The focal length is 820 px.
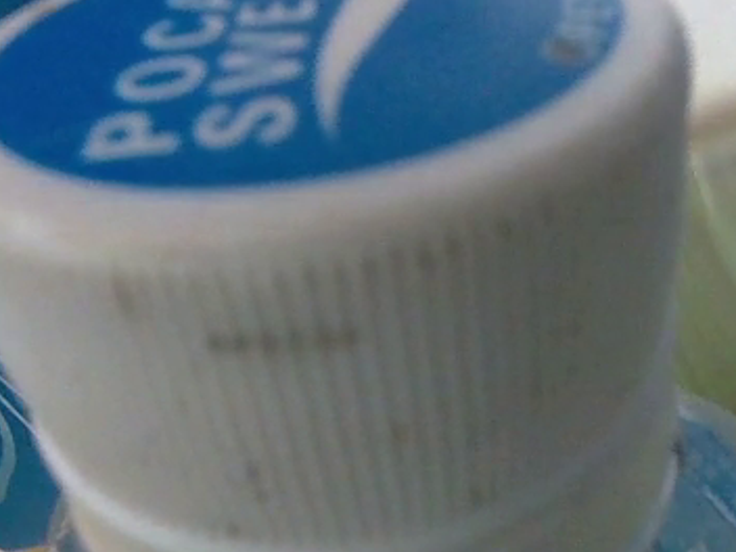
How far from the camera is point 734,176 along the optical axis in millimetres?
200

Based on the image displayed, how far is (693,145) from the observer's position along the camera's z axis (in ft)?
0.68

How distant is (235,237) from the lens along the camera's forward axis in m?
0.05

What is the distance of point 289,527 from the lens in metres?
0.06

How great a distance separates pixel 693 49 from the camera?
190 millimetres
